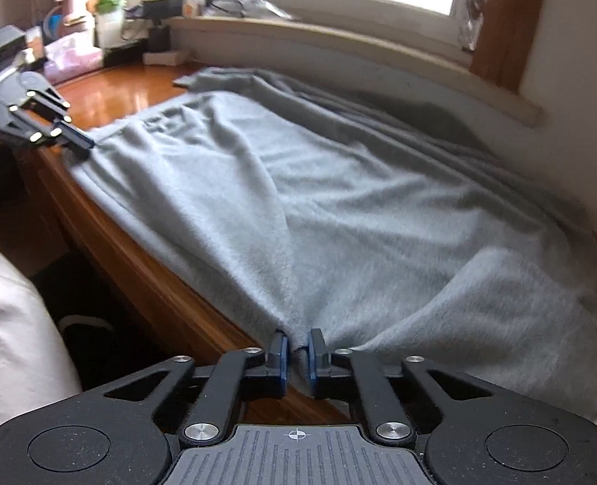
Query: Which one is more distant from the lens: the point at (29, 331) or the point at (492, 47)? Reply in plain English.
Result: Between the point at (492, 47) and the point at (29, 331), the one that lies farther from the camera is the point at (492, 47).
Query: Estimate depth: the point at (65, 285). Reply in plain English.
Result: The point at (65, 285) is at a depth of 396 millimetres.
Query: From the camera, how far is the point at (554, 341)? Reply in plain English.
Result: The distance from the camera to the point at (554, 341) is 176 millimetres.
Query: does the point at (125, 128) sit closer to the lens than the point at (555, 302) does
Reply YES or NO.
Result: NO
